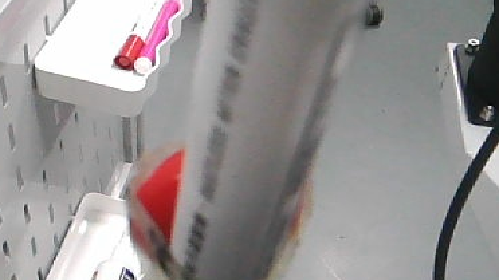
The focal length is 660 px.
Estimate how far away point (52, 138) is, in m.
0.561
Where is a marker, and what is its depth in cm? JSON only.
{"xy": [129, 51], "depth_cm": 52.3}
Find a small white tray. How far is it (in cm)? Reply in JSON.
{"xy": [75, 70], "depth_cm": 49.2}
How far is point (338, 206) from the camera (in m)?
1.332
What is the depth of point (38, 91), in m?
0.507
